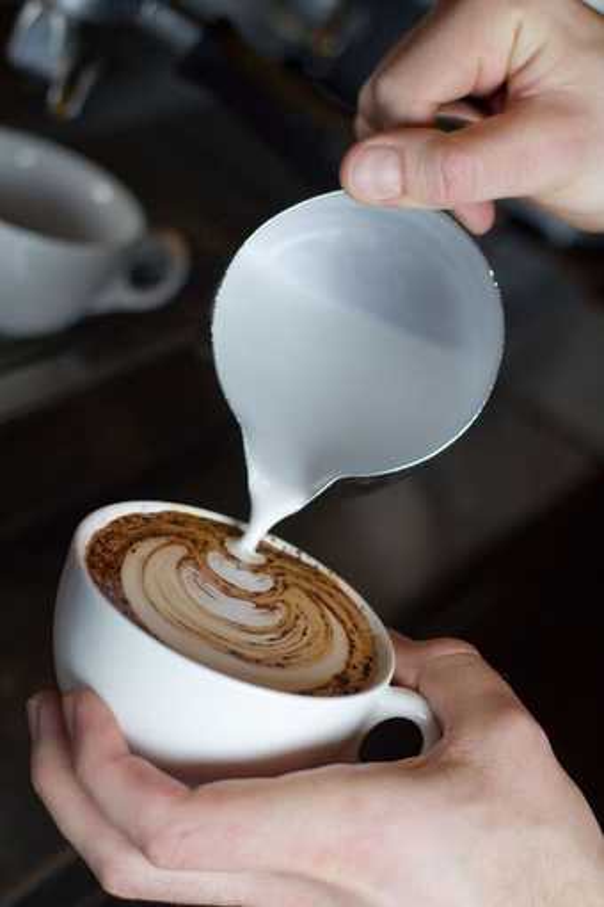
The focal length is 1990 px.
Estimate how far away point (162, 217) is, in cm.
94.7
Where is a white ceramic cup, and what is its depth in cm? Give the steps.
Pixel: (210, 698)
Edges: (57, 626), (427, 747)
Size in the image = sqrt((427 - 57)**2 + (747 - 626)**2) = 389 px
Actual size ~ 10.7 cm
Depth = focal length * actual size / size in the image = 1990 * 10.7 / 389 = 54.7 cm
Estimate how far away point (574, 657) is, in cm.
84.8
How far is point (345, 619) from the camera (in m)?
0.622
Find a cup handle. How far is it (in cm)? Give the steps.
Pixel: (148, 274)
Edges: (95, 313), (183, 242)
Size in the image = sqrt((183 - 95)**2 + (313 - 242)**2) = 113 px
Actual size ~ 4.9 cm
Depth = focal length * actual size / size in the image = 1990 * 4.9 / 113 = 86.3 cm
